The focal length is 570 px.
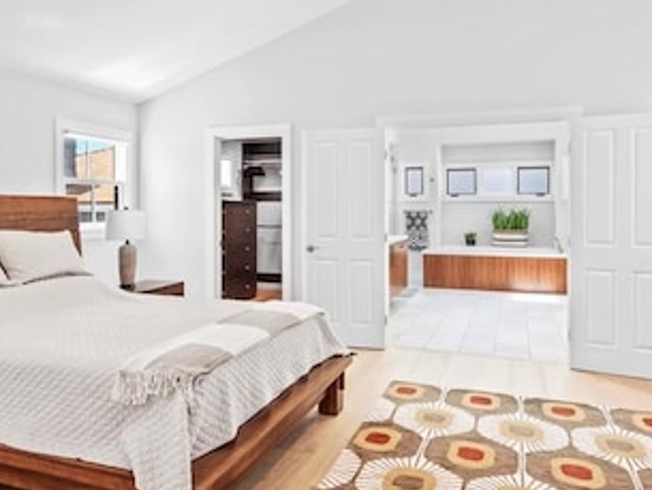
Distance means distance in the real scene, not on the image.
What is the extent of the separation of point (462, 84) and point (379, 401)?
8.96ft

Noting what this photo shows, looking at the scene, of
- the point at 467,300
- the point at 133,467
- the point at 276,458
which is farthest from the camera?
the point at 467,300

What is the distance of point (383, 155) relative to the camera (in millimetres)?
4979

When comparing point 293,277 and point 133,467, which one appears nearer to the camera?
point 133,467

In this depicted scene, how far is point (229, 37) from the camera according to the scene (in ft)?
16.3

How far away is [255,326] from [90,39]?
2.85 meters

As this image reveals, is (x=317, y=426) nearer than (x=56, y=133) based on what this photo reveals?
Yes

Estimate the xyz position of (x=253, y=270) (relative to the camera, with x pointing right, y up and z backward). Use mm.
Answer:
(-978, -321, -7566)

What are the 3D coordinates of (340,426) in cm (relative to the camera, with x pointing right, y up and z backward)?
(7, -102, -333)

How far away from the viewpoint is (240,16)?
15.2 feet

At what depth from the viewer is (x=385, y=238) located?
5052 mm

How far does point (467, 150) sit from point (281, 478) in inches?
300

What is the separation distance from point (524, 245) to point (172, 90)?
230 inches

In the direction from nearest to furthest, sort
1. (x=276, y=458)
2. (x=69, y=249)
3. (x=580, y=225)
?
(x=276, y=458), (x=69, y=249), (x=580, y=225)

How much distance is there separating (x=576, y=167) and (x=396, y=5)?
80.9 inches

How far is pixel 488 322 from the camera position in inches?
246

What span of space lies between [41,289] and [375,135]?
2.97 metres

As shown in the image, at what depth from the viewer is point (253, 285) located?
7562mm

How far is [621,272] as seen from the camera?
4422mm

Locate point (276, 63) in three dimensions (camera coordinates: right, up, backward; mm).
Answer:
(-479, 1734, -5343)

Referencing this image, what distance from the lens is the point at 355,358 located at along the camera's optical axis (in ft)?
15.8

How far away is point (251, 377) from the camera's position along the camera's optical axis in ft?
8.20

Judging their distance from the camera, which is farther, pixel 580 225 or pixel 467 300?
pixel 467 300
